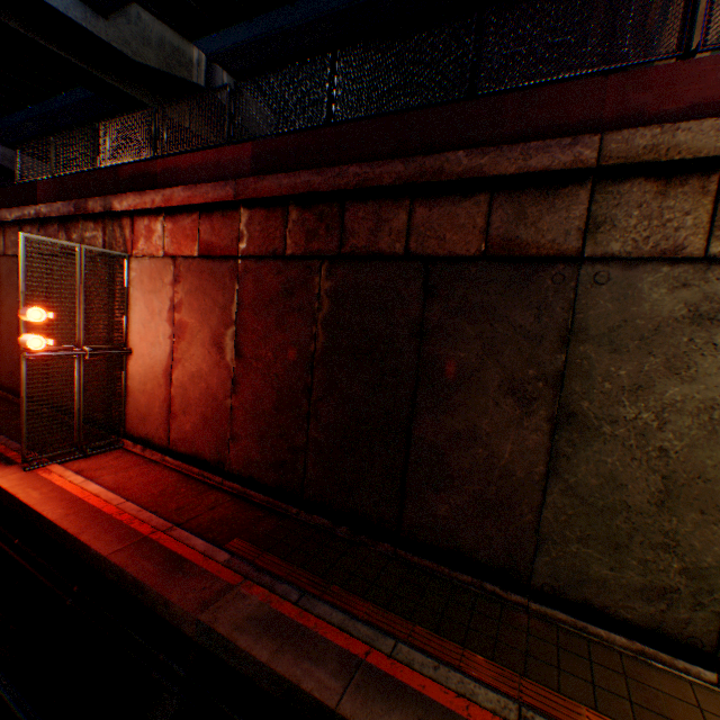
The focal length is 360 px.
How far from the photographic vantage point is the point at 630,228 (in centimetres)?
437

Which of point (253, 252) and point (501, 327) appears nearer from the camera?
point (501, 327)

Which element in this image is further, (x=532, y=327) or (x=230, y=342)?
(x=230, y=342)

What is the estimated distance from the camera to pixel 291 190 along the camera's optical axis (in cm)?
645

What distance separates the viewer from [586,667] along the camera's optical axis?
424cm

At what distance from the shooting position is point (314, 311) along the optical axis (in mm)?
6633

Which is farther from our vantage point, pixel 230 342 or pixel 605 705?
pixel 230 342

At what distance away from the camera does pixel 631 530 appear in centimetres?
457

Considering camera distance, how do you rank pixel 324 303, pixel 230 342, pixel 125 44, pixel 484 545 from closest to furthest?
1. pixel 484 545
2. pixel 324 303
3. pixel 230 342
4. pixel 125 44

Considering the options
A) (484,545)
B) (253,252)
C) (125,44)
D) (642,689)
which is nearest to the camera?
(642,689)

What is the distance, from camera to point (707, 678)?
4.19 meters

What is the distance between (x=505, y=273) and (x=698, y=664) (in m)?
5.25

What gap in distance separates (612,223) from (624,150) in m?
0.80

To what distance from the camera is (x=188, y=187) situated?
302 inches

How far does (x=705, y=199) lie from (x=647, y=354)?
1.81 m

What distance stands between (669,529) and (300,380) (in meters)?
5.72

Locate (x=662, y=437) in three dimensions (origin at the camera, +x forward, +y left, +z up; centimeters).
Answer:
(438, -367, -94)

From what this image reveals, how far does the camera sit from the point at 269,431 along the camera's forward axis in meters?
7.28

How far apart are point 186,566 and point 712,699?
6.64m

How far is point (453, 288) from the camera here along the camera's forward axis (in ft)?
17.7

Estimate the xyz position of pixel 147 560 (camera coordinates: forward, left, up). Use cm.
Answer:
(533, 314, -297)

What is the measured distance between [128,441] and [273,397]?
4990 mm

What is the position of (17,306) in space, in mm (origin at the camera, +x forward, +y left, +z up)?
(12172, 11582, 1807)
